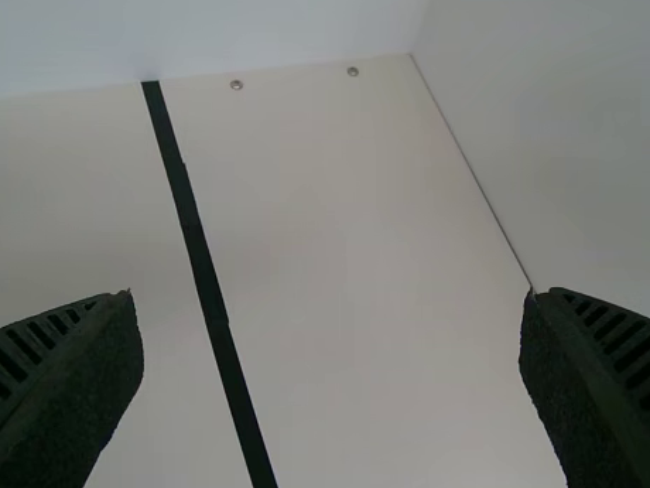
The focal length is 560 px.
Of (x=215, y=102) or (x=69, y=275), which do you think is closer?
(x=69, y=275)

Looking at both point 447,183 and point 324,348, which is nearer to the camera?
point 324,348

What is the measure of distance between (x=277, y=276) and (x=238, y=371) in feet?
0.317

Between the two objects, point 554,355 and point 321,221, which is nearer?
point 554,355

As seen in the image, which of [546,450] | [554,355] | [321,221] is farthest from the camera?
[321,221]

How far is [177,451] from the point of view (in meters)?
0.435

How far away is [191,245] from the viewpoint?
52.7cm

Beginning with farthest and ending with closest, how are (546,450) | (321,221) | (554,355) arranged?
(321,221)
(546,450)
(554,355)

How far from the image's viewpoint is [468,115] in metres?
0.612

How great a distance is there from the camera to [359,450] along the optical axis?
0.453m

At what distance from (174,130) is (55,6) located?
0.145 m

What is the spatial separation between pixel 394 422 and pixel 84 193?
355 millimetres

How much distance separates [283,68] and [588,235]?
15.29 inches

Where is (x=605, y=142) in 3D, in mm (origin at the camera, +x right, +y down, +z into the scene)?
(229, -84, 439)

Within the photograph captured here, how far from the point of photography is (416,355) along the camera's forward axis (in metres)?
0.503

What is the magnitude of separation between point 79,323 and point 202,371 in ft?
1.253

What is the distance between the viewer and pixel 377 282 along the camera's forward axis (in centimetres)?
53.6

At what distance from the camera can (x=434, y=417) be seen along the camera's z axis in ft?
1.560

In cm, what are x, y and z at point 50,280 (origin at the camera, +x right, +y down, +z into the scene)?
(-23.4, 3.2, 49.2)

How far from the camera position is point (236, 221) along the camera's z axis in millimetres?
547

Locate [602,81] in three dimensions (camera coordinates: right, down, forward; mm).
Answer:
(221, -130, 430)

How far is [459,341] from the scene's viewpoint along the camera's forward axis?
0.516 m

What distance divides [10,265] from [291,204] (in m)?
0.253
